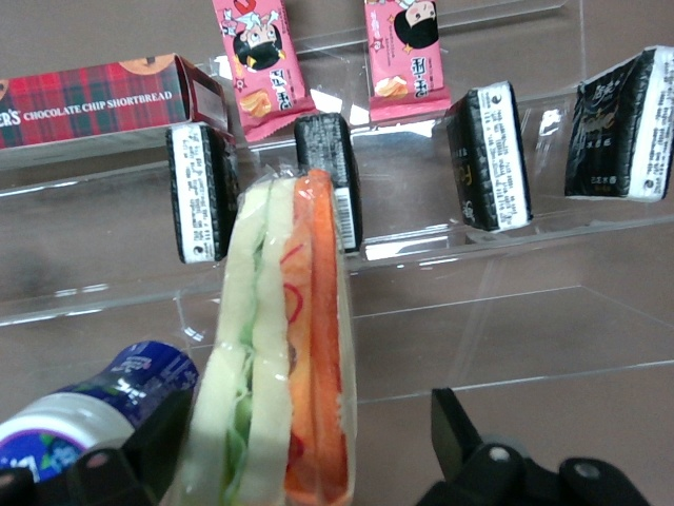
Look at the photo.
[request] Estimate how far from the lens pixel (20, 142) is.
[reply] Close to 0.249 meters.
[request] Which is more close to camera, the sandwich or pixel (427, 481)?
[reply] That's the sandwich.
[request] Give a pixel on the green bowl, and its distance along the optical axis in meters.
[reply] No green bowl in view, so I can't say.
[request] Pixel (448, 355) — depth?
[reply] Close to 0.372 meters.
